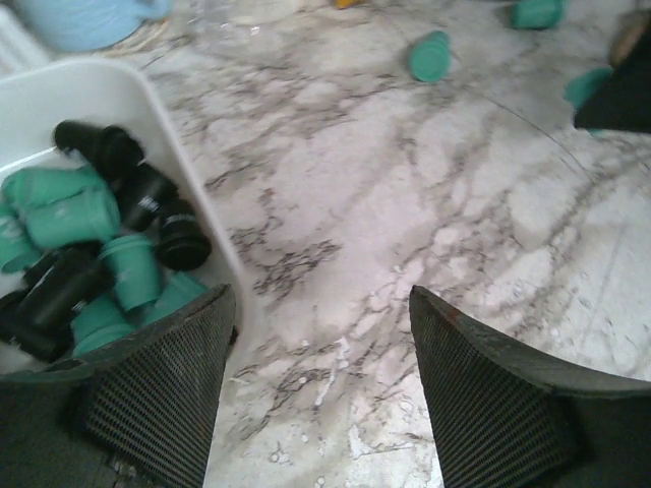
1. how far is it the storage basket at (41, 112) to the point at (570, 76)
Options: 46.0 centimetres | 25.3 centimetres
46.0 centimetres
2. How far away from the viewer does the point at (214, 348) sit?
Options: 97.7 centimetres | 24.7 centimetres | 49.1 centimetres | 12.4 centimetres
12.4 centimetres
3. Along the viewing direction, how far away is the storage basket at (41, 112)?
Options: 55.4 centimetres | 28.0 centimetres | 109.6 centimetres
28.0 centimetres
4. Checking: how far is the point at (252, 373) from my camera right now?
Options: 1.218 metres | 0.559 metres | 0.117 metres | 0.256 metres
0.256 metres
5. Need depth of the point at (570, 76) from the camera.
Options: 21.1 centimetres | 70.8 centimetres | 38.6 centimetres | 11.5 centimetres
38.6 centimetres
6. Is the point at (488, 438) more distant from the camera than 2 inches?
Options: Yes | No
Yes
